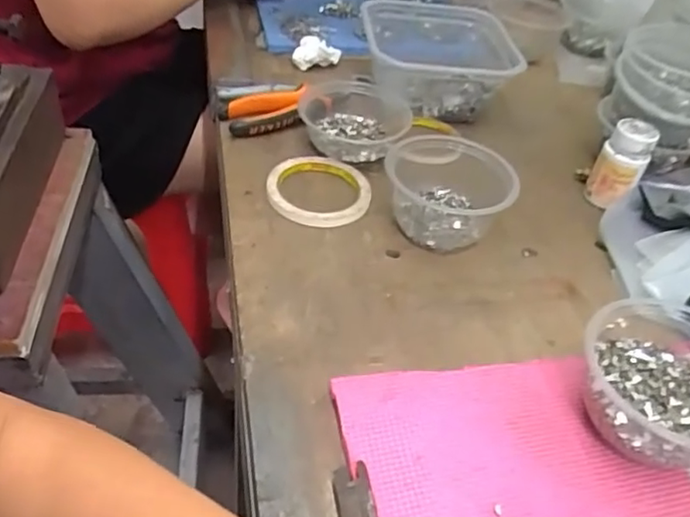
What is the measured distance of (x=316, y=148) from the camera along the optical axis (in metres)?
0.621

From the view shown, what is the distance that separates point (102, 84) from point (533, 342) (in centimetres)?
68.0

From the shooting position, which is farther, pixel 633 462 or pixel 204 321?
pixel 204 321

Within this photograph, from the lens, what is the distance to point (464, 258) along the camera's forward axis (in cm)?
54.9

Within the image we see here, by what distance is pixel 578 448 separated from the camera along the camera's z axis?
41.5cm

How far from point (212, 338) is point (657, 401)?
3.653 ft

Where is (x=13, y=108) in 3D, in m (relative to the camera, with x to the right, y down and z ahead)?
(-0.289, -0.131, 0.542)

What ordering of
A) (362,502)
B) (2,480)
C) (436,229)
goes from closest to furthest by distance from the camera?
(2,480) → (362,502) → (436,229)

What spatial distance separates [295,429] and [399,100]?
0.413 m

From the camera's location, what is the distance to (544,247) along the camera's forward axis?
0.577 meters

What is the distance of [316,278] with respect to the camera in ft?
1.661

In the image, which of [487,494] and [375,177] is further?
[375,177]

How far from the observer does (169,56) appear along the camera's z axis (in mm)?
979

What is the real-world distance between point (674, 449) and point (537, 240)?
240 mm

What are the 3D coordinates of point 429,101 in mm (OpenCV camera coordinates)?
(94, -176, 692)

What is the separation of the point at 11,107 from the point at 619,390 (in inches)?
21.04

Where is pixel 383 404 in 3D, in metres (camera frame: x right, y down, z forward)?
(0.026, 0.097, 0.413)

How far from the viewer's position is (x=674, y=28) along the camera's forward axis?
639mm

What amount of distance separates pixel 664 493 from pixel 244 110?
512 mm

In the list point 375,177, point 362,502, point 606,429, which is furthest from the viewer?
point 375,177

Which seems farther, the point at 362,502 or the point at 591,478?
the point at 591,478

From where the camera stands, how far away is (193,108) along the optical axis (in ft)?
3.146

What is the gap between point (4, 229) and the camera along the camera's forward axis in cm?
52.2
